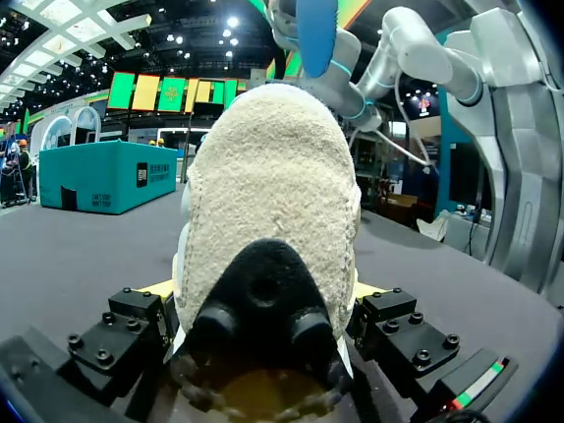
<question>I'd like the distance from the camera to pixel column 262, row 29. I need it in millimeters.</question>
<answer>~3536 millimeters.</answer>
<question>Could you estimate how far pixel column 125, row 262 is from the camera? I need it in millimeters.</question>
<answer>~162 millimeters.</answer>
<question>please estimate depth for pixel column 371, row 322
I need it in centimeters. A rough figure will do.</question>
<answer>~7 centimeters.</answer>
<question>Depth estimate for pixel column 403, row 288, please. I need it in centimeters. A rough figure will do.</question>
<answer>~17 centimeters.</answer>
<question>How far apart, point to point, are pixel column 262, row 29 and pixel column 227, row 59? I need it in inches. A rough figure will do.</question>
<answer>~56 inches.</answer>
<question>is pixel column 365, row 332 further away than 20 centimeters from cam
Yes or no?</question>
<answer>No.</answer>
